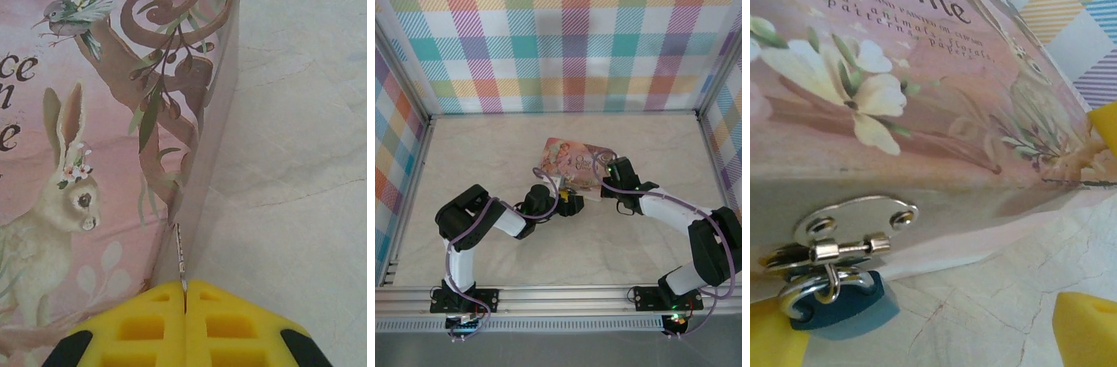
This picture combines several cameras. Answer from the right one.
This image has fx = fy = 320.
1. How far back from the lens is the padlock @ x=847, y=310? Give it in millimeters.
Roughly 78 millimeters.
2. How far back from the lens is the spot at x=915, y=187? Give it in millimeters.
Roughly 62 millimeters.
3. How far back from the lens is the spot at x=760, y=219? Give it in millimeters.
Roughly 51 millimeters.
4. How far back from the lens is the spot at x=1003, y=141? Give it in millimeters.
Roughly 85 millimeters.
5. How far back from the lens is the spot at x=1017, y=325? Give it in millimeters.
Roughly 172 millimeters.
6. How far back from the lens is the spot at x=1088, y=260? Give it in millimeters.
Roughly 256 millimeters.
